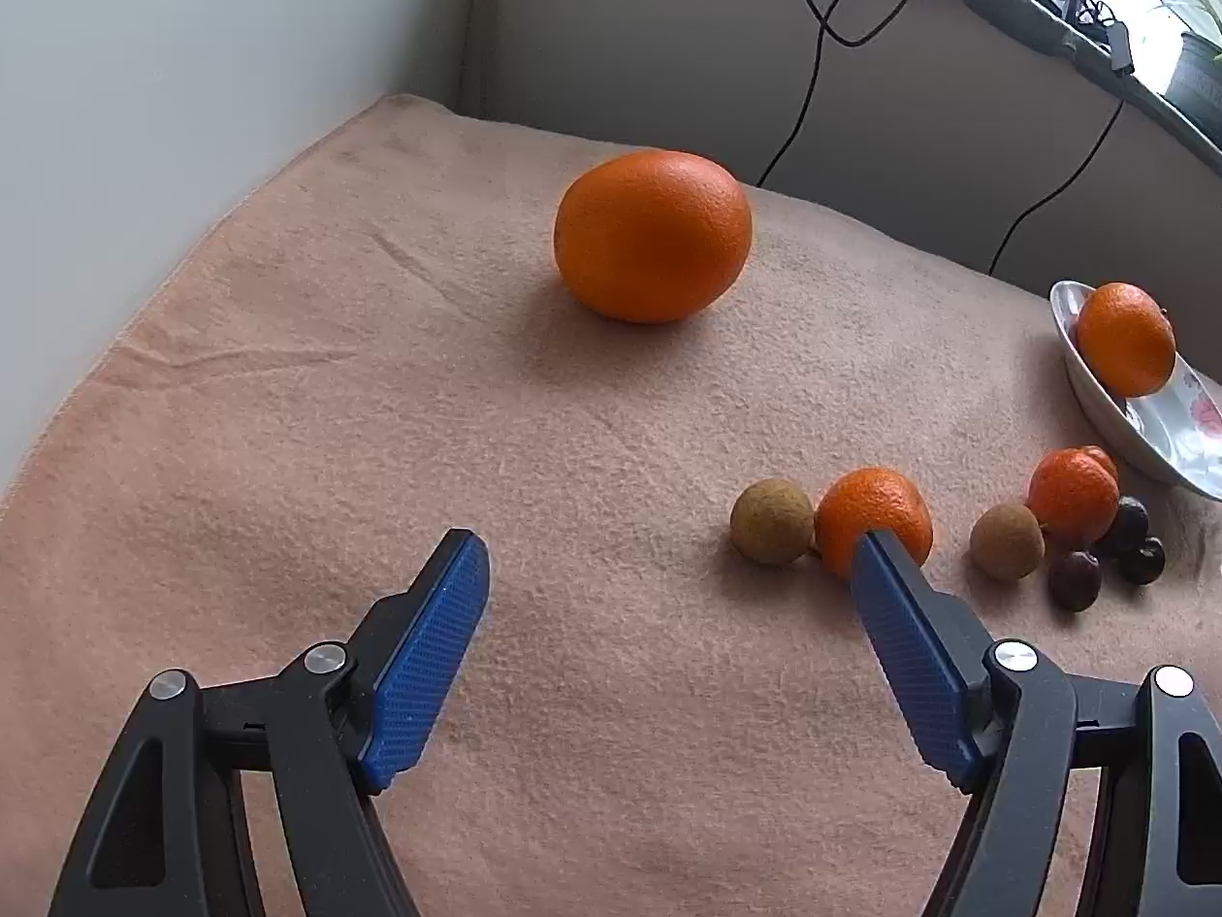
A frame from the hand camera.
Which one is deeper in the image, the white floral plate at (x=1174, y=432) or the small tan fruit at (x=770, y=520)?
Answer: The white floral plate
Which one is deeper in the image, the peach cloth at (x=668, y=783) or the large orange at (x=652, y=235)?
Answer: The large orange
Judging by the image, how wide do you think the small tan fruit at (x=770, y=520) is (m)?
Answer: About 0.022 m
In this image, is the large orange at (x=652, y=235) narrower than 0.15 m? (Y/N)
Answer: Y
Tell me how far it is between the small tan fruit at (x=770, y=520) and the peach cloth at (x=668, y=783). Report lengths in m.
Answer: About 0.073 m
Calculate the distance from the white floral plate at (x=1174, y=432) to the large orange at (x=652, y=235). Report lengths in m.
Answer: About 0.355 m
